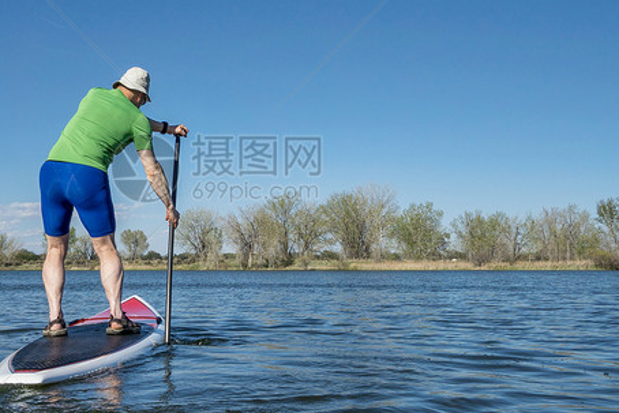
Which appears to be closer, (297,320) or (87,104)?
(87,104)

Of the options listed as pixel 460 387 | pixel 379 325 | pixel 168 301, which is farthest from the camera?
pixel 379 325

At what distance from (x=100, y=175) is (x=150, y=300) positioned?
17.1 meters

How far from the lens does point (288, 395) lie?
5.16 meters

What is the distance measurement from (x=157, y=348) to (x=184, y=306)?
9.44 metres

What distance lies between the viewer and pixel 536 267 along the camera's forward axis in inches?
3231

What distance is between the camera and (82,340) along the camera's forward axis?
22.3 ft

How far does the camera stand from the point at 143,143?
6906 mm

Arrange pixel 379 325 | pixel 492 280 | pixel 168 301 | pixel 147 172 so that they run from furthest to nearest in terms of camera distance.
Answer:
pixel 492 280 > pixel 379 325 > pixel 168 301 > pixel 147 172

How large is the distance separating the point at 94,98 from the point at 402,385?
3.92 metres

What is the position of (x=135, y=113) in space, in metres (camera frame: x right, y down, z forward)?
(-1.80, -0.96, 6.73)

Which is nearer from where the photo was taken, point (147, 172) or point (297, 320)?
point (147, 172)

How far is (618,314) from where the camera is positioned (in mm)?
14667

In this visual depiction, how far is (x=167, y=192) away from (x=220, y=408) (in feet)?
10.3

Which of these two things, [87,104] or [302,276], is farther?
[302,276]

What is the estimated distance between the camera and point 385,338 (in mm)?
9183

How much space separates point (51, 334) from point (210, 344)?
213 cm

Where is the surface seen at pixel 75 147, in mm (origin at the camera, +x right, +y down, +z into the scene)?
(-2330, -578, 6419)

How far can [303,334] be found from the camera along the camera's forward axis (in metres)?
9.71

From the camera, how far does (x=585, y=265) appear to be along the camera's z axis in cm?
7995

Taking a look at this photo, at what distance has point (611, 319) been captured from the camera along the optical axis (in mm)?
13215

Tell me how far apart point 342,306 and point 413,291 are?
10.1 meters

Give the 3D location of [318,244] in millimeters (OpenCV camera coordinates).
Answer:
(732, 4270, 77018)
